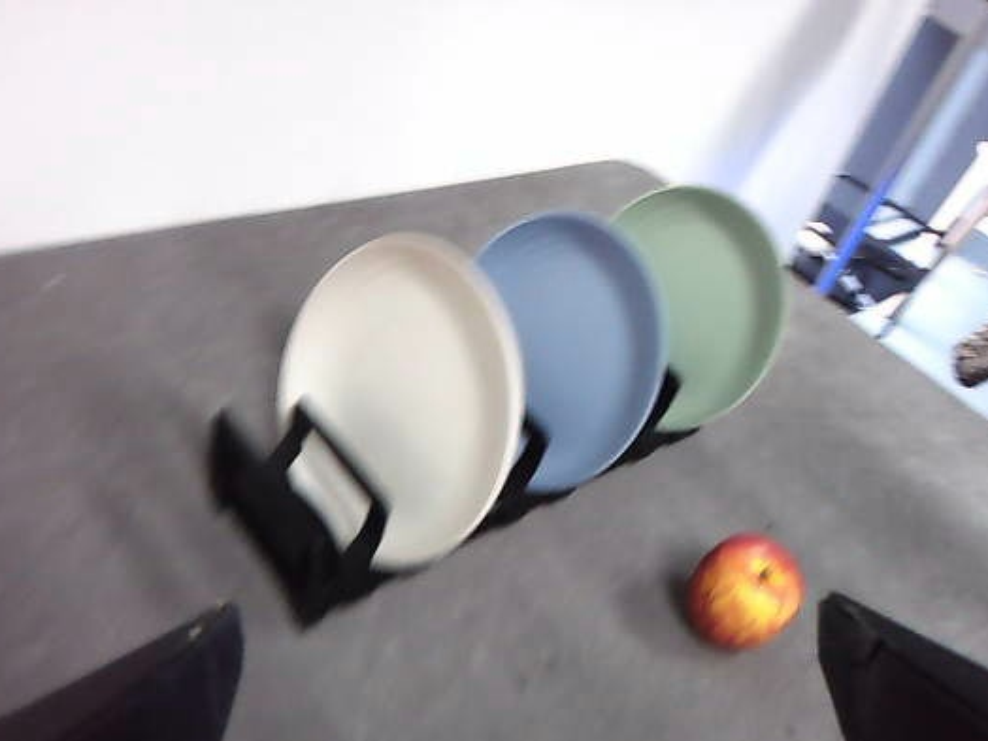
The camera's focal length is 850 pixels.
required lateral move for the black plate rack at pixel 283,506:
left
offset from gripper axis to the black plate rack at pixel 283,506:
14.9 cm left; 13.6 cm down
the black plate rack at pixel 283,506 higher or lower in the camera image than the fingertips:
higher
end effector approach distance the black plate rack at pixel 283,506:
35.9 cm
